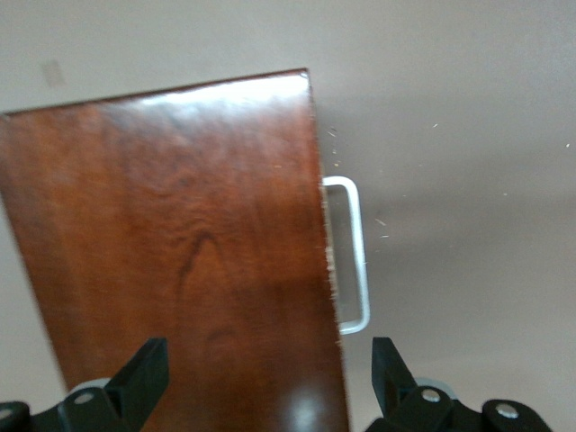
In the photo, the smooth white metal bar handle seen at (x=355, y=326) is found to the right of the gripper.
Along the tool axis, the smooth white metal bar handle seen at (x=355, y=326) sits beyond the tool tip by 14 in.
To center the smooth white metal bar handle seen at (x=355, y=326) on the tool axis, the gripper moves 4 in right and 5 in down.
